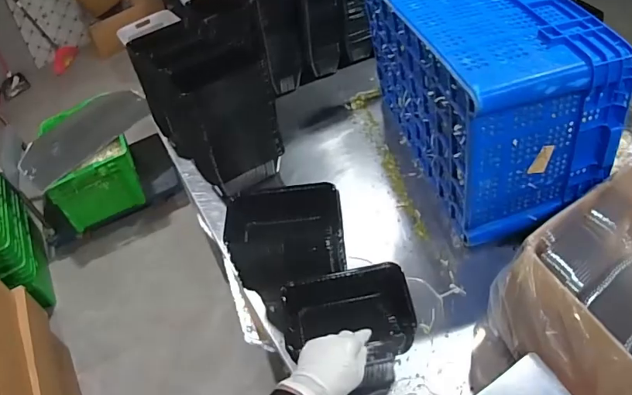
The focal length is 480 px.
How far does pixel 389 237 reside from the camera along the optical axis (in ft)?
3.021

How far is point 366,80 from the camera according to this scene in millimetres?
1330

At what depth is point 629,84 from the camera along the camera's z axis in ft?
2.143

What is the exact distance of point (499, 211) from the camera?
0.843 meters

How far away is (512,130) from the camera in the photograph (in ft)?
2.289

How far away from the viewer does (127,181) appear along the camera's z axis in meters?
1.869

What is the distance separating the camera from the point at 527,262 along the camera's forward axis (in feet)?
2.046

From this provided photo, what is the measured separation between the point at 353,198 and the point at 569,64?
51.7 centimetres

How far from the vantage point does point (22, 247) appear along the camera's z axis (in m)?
1.634

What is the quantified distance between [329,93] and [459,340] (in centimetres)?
76.1

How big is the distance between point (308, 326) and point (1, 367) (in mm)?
890

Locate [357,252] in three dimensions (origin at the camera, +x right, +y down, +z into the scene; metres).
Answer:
(0.079, 0.104, 0.892)

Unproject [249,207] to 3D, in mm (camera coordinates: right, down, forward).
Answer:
(-109, 16, 783)

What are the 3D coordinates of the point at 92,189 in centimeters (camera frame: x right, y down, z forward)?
(-90.9, -3.2, 179.5)

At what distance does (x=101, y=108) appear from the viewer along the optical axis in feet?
6.430

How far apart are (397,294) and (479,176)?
24.6 centimetres
